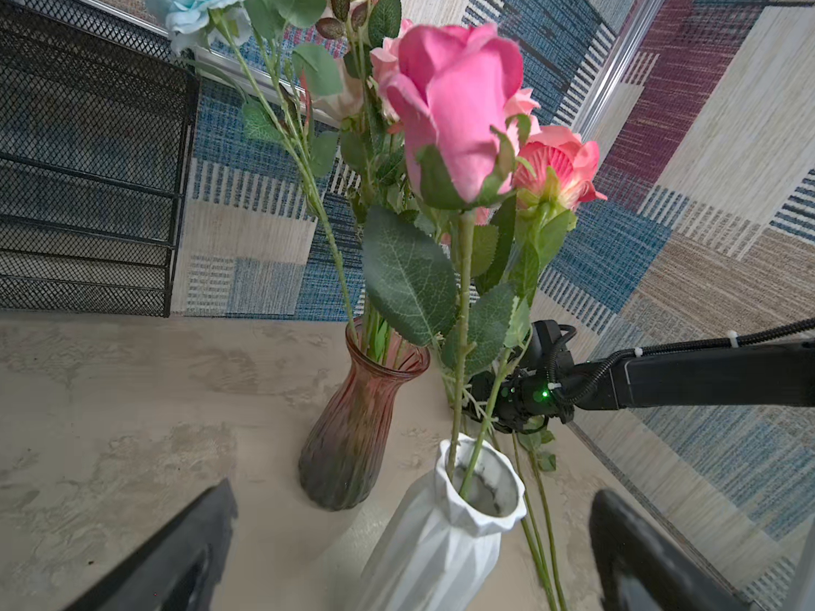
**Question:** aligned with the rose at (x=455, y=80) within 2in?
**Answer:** No

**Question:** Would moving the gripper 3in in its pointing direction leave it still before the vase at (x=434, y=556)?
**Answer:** Yes

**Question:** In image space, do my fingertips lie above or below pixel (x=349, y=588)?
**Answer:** In the photo, the fingertips are above pixel (x=349, y=588).

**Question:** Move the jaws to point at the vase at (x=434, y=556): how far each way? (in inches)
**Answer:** 0.7in right and 6.8in down should do it.

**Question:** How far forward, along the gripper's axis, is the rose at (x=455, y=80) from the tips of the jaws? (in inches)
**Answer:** That'd be 2.9in.

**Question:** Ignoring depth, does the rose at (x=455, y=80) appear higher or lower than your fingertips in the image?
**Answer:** In the image, the rose at (x=455, y=80) appears higher than the fingertips.

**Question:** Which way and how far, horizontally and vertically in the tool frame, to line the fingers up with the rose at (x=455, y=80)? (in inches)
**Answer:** You'd move 0.6in right and 3.7in up.

